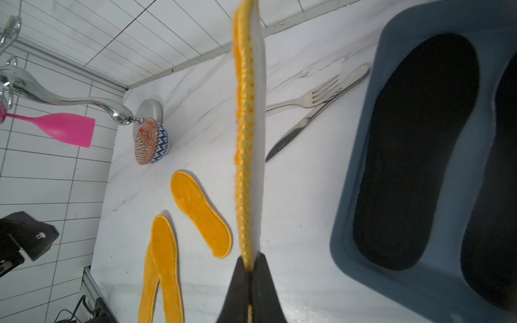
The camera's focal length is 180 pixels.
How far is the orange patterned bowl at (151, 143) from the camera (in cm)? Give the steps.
Physical size: about 11.2 cm
Opposite edges: (151, 118), (151, 163)
Size in the image = 163 - 118 = 45 px
Distance = focal length * physical size / size in the image = 180 * 11.2 / 45 = 44.8 cm
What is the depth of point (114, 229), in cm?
63.7
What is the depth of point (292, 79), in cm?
30.5
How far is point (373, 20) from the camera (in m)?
0.244
